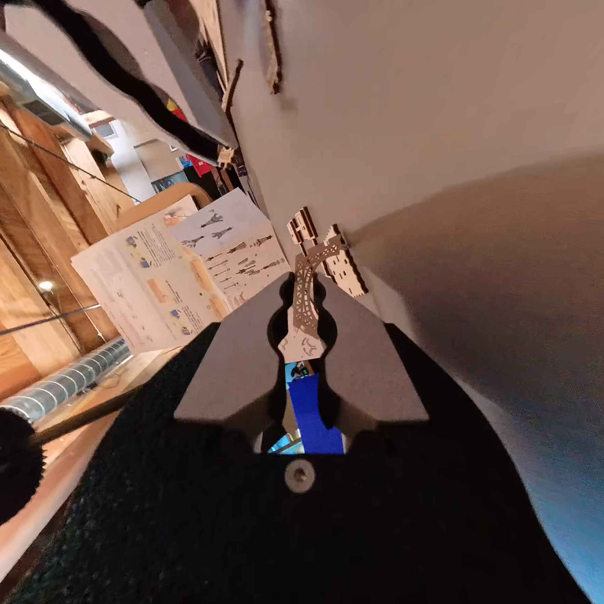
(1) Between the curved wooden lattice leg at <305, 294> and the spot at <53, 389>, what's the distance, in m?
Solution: 2.881 m.
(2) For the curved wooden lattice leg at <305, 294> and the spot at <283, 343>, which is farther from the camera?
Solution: The spot at <283, 343>.
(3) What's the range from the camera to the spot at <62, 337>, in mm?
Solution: 2902 mm.
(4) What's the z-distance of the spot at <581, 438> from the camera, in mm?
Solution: 63 mm.
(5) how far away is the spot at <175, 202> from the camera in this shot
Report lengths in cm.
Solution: 47.9 cm.
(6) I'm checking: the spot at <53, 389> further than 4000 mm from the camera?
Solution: No.
